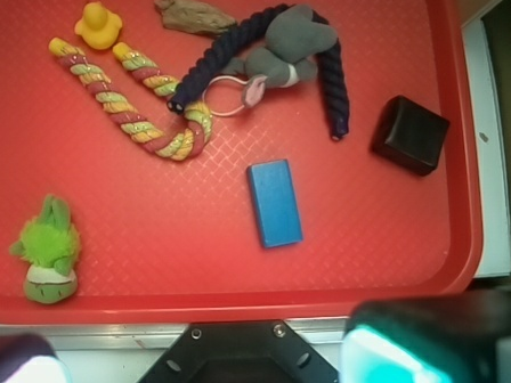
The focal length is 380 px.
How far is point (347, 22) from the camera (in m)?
0.30
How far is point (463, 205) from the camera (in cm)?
28.4
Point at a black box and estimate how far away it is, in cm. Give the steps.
Pixel: (408, 136)
Edge pixels: (380, 120), (440, 151)
Span in pixels = sqrt((440 - 380)**2 + (151 - 120)**2) = 68 px
Real span ~ 5.1 cm
Depth = focal length * real span / span in pixels = 380 * 5.1 / 68 = 28.5 cm
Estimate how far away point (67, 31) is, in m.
0.29
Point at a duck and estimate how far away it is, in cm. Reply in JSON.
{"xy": [97, 25], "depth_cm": 27.7}
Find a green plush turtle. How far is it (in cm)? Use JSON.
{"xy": [49, 251], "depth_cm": 26.5}
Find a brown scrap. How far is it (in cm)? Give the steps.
Pixel: (193, 14)
Edge pixels: (155, 7), (230, 25)
Span in pixels = sqrt((230 - 155)**2 + (25 - 7)**2) = 77 px
Real span ~ 6.1 cm
Depth = focal length * real span / span in pixels = 380 * 6.1 / 77 = 30.1 cm
